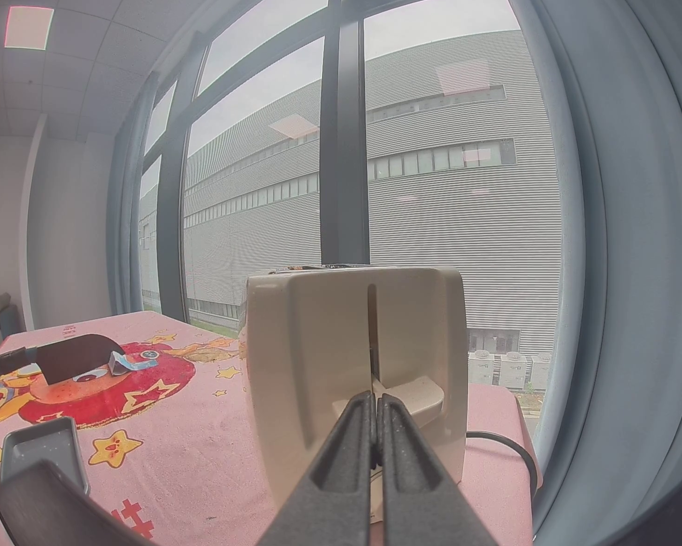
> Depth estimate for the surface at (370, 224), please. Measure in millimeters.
680 mm
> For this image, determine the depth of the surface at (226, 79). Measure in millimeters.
1181 mm
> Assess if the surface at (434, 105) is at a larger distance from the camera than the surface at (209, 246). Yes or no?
no
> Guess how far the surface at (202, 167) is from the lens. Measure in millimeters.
1353 mm
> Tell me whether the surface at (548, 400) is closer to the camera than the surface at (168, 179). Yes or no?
yes
